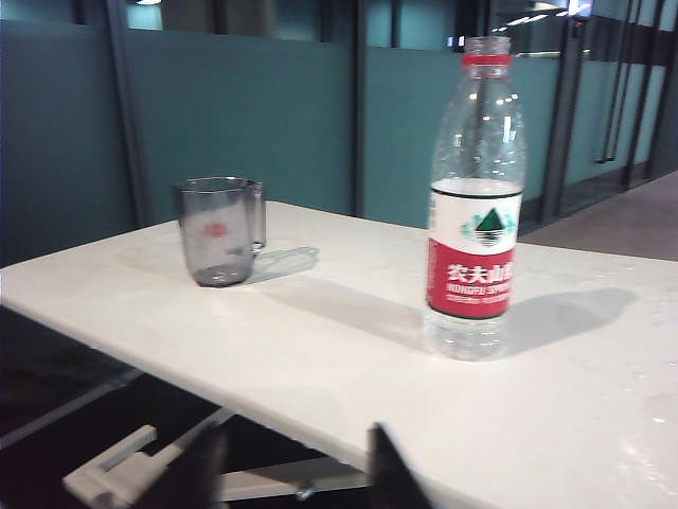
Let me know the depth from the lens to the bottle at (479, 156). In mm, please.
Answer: 321 millimetres
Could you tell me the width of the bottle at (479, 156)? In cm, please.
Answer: 6.0 centimetres
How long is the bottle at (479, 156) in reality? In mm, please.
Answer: 230 millimetres
